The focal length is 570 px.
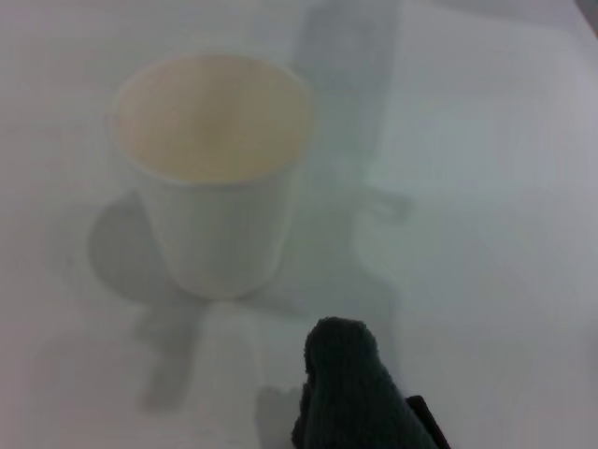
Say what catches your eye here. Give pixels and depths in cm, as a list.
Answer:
- white paper cup [214, 187]: 17.4 cm

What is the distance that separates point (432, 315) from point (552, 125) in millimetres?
158

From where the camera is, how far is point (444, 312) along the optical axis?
24.5 centimetres

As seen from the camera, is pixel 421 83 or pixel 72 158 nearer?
pixel 72 158

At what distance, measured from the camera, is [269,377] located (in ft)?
0.72

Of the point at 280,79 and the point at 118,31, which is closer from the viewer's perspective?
the point at 280,79

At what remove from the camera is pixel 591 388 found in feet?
0.75

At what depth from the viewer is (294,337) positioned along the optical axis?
231 mm

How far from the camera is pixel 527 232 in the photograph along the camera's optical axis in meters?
0.28

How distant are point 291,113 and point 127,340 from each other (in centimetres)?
10.9

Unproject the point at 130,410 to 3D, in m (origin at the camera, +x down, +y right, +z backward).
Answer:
(0.066, -0.059, -0.208)

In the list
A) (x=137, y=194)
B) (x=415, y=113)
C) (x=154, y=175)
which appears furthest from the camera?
(x=415, y=113)

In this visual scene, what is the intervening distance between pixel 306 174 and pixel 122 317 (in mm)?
115

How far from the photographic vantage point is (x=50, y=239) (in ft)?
0.83

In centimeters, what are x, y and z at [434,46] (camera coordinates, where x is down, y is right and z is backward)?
(-11.8, 9.2, -37.3)

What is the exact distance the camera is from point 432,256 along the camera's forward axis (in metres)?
0.26

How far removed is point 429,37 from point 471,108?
0.07m

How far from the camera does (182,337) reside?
8.95 inches
